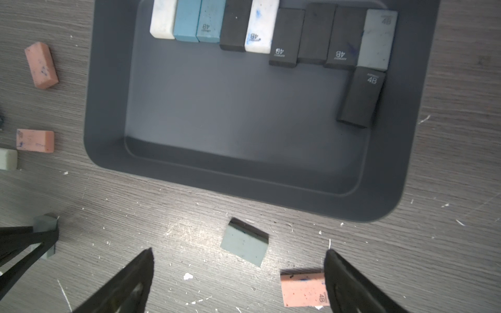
To crop away whatever lies beyond the salmon eraser @ [39, 56], on the side opposite the teal eraser @ [186, 11], which edge of the image would you trim, right or left?
=> Left.
The salmon-pink eraser @ [303, 287] is not as close as the salmon eraser @ [39, 56] to which side edge of the photo, right or left?
=> Left.
If the teal eraser @ [186, 11] should be pushed away from the salmon-pink eraser @ [303, 287], do the fingers go on its left or right side in the camera image?
=> Right.
If the photo is rotated 90 degrees clockwise, which ends up farther left: the grey-green eraser @ [242, 242] or the teal eraser @ [186, 11]?
=> The grey-green eraser.
